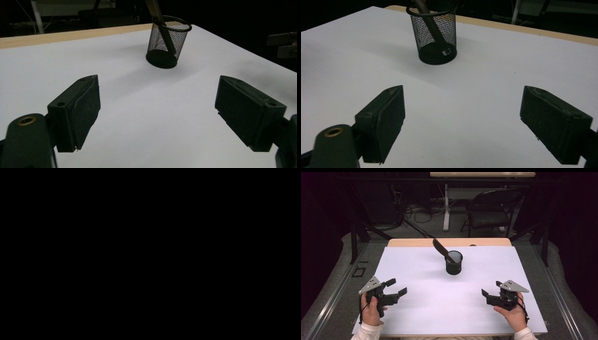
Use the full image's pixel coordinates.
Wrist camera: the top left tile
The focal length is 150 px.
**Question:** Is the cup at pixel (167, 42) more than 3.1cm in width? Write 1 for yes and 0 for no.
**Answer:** 1

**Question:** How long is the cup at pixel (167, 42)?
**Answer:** 12.8cm

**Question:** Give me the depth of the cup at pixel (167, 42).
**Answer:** 32.7cm

